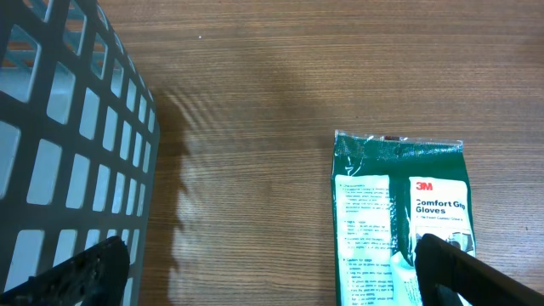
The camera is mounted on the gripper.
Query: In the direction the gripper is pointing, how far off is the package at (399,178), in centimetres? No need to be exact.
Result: around 16 cm
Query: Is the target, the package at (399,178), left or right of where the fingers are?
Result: right
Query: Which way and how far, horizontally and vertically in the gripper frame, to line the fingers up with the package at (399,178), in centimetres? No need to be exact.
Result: 12 cm to the right; 7 cm down
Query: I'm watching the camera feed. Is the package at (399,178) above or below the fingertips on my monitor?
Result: above
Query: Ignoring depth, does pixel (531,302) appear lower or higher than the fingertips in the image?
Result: lower
